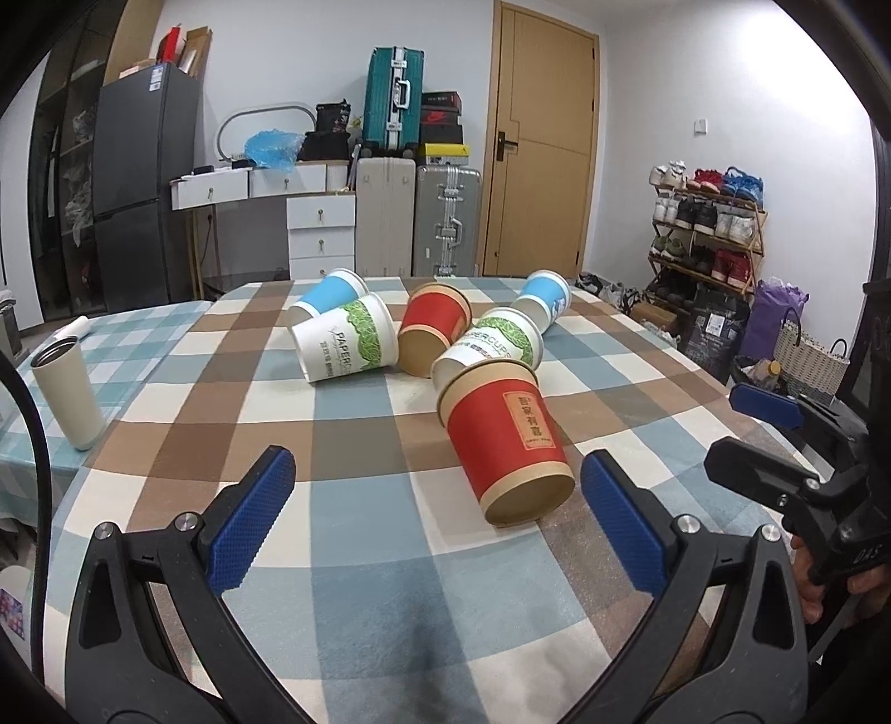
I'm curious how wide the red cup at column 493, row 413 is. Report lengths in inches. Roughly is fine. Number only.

2

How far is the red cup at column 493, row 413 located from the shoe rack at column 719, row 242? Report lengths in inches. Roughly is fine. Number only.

74

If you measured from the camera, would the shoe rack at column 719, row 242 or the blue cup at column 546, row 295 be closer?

blue cup

